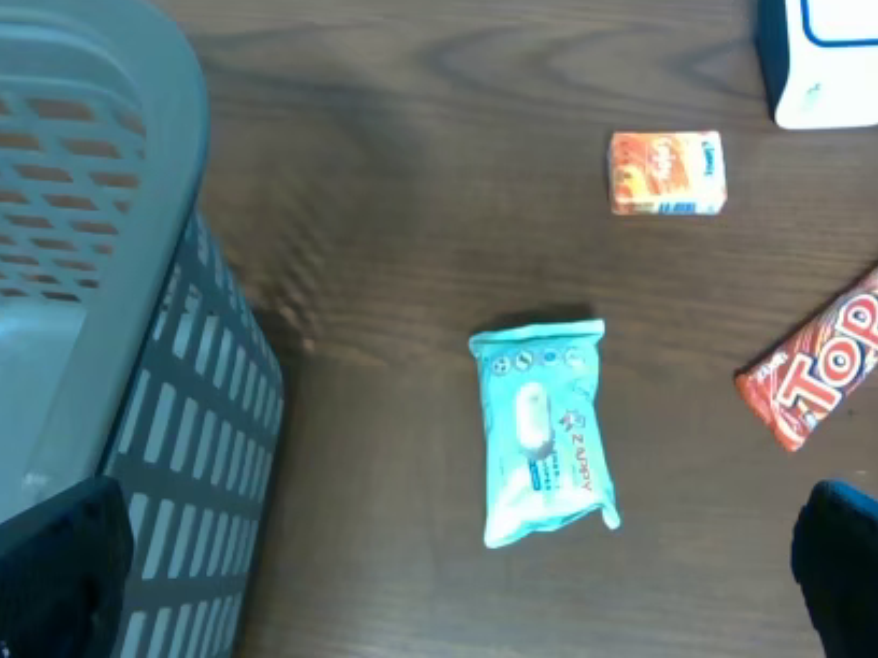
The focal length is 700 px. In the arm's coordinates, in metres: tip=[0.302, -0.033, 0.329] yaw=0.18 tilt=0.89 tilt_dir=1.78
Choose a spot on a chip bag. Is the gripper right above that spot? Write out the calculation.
Chip bag: pixel (549, 484)
Where the gripper would land: (472, 577)
Error right in the picture ≈ 0.044 m
Error up in the picture ≈ 0.047 m
Picture right, in the arm's axes = (cos(yaw), sin(yaw)) = (cos(0.18), sin(0.18)) = (0.984, 0.179)
Picture up, in the arm's axes = (-sin(yaw), cos(yaw)) = (-0.179, 0.984)
Move = error right * picture right + error up * picture up = 0.044 * (0.984, 0.179) + 0.047 * (-0.179, 0.984) = (0.035, 0.054) m
Target = tip + move = (0.302, -0.033) + (0.035, 0.054) = (0.337, 0.021) m
Length of the move = sqrt(0.035^2 + 0.054^2) = 0.064 m
Lined up (within 0.02 m)? 0.064 >= 0.02, so no
